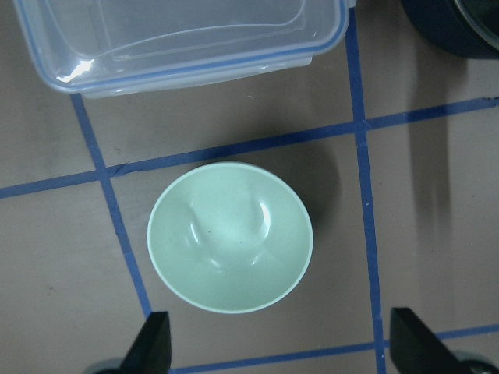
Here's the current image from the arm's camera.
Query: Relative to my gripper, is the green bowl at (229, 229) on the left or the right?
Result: left
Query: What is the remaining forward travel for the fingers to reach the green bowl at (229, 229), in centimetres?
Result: 18.9 centimetres
